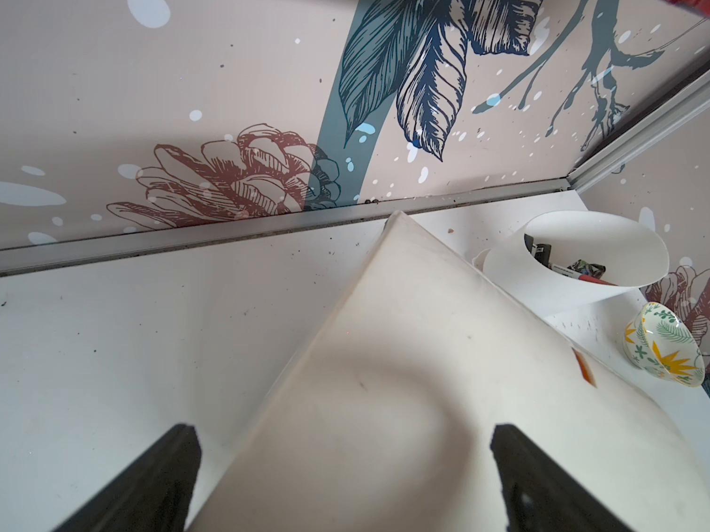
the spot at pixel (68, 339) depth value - 27.5 centimeters.
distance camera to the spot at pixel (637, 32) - 43.1 centimeters.
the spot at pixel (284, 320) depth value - 35.2 centimeters.
